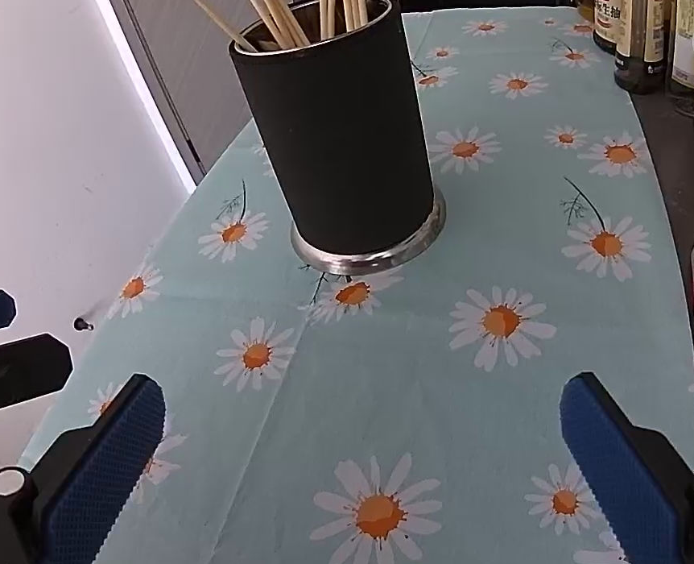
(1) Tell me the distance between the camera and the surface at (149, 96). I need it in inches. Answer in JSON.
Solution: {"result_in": 64.4}
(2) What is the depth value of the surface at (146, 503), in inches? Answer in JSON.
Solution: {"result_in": 10.2}
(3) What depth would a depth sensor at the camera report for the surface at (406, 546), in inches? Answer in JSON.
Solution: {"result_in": 8.4}
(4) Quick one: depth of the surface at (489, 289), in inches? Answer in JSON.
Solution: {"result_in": 12.0}
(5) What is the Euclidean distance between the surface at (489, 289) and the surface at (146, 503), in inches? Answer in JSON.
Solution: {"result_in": 9.9}
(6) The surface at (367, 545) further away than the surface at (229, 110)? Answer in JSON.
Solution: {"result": false}
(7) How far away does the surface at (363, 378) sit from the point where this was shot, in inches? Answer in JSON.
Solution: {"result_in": 11.3}
